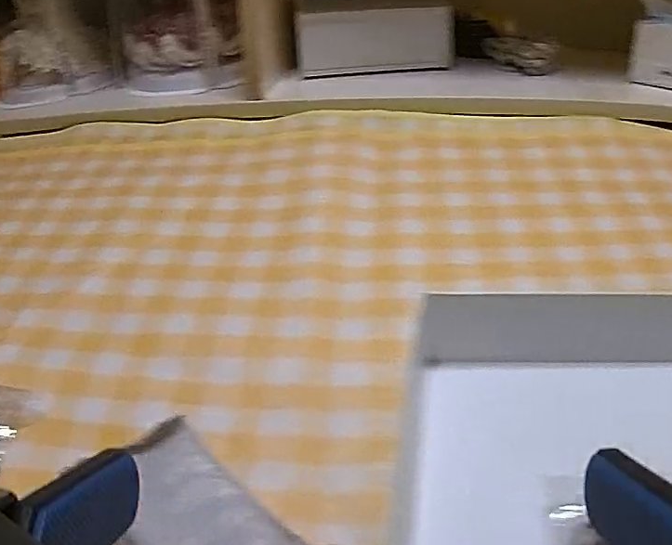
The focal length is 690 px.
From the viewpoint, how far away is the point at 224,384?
412 millimetres

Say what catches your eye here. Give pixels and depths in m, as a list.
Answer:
- white box [651, 331]: 0.381 m

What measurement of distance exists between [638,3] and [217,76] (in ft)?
1.827

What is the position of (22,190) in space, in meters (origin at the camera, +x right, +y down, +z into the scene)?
(-0.306, -0.080, 0.624)

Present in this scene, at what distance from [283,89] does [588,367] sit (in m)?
0.479

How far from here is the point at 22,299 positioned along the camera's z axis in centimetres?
48.4

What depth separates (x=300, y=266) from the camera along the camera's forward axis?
0.504 m

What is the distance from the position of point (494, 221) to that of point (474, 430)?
0.215 metres

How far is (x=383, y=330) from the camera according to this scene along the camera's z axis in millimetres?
443

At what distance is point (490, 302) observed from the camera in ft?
1.273

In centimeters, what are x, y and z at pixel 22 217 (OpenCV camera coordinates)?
(-28.5, -5.0, 58.2)

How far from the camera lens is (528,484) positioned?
0.329 meters

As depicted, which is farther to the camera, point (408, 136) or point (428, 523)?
point (408, 136)

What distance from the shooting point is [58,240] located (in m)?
0.548

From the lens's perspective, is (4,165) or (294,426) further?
(4,165)

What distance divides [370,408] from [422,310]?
64 millimetres

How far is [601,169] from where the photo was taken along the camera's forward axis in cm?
58.7

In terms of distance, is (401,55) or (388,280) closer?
(388,280)
